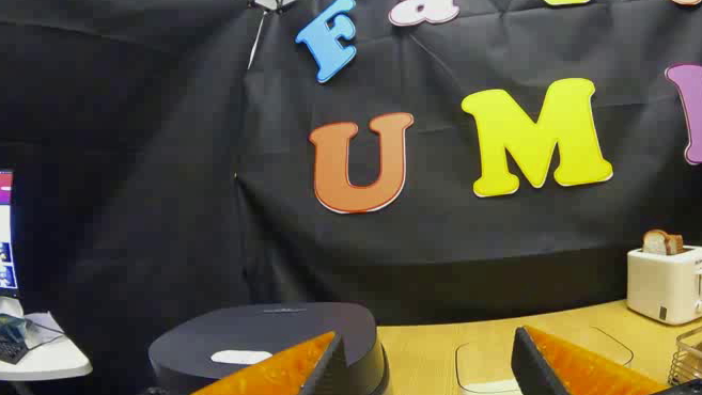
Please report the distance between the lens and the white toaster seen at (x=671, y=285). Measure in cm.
37 centimetres
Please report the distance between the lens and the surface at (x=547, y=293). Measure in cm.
65 centimetres
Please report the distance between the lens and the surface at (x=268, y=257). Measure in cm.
96 centimetres
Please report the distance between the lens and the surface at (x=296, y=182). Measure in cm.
95 centimetres
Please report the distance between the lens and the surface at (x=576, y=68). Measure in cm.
60 centimetres
